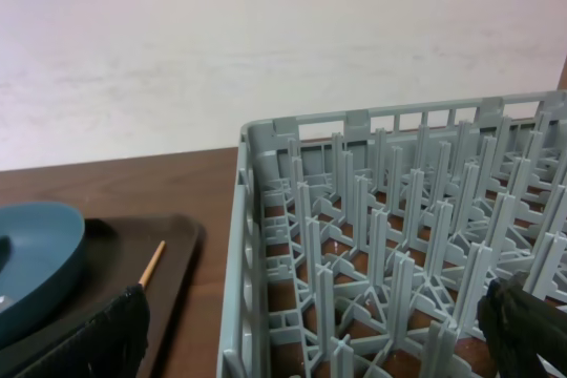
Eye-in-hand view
To grasp the stick, the jaws have to slide left.
From the look of it, the stick is 37.3 centimetres from the camera.
From the end effector fingertips to the blue dish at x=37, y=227 it is 41.8 centimetres.
